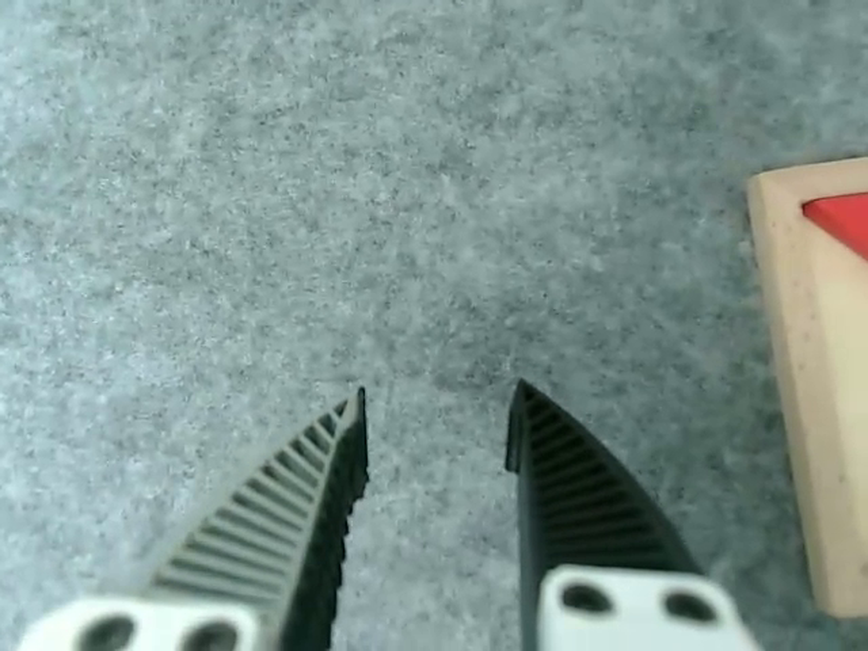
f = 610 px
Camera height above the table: 177 mm
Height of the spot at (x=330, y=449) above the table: 68 mm
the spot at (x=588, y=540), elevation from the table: 86 mm
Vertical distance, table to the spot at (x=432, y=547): 0 mm
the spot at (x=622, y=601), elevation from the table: 100 mm
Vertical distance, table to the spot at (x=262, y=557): 92 mm
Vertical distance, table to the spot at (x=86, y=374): 0 mm
